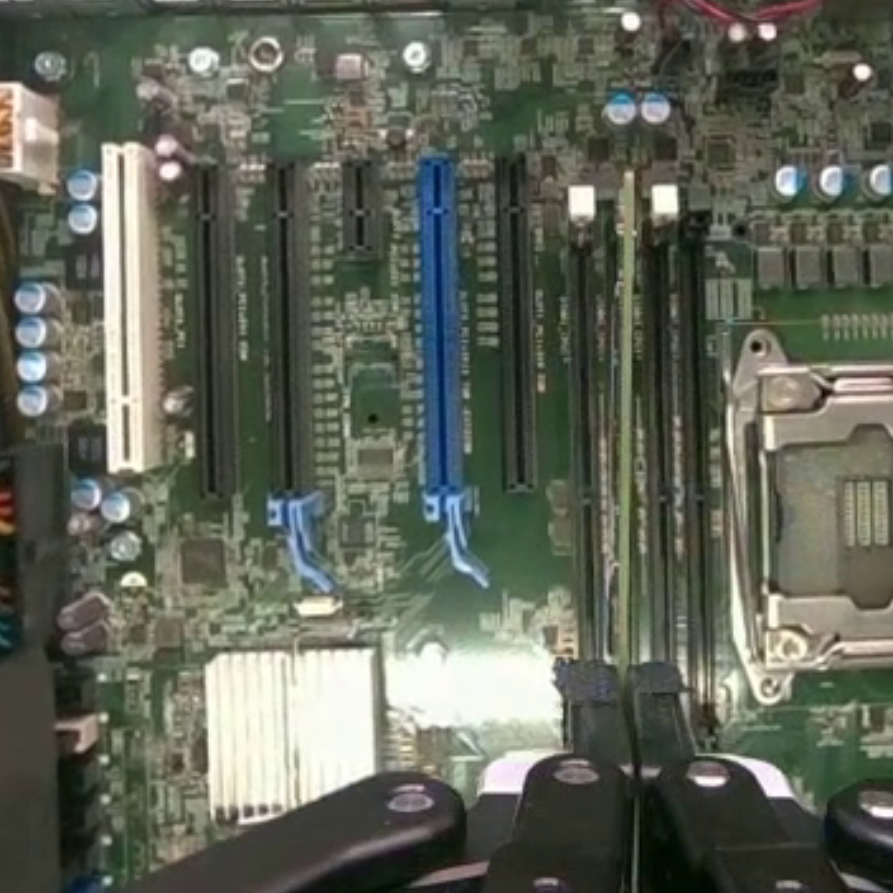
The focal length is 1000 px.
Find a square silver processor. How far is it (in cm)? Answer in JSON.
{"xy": [873, 559], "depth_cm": 27.4}
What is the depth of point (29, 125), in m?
0.252
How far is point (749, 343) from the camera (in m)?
0.276
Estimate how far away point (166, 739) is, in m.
0.270
